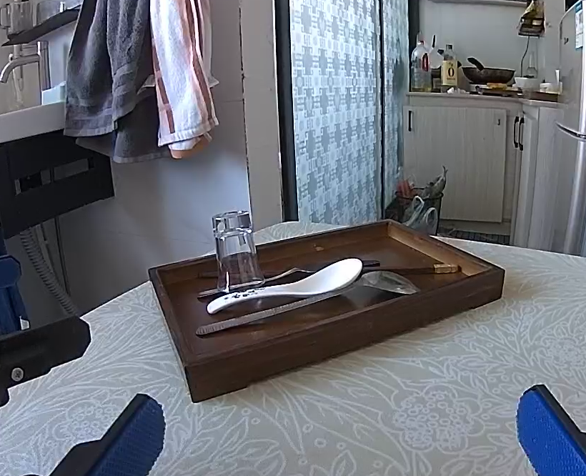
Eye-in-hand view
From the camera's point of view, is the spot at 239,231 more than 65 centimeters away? No
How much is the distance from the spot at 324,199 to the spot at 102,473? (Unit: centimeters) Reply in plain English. Close to 127.2 centimeters.
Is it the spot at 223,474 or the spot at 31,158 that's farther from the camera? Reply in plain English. That's the spot at 31,158.
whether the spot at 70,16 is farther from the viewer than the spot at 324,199 No
